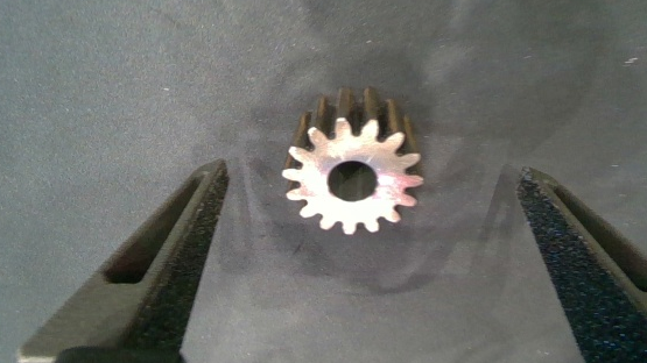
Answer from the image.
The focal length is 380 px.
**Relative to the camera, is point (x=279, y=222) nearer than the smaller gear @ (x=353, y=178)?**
No.

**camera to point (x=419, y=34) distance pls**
112 mm.

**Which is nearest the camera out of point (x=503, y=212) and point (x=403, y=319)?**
Point (x=503, y=212).

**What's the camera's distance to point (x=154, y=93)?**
128 mm.

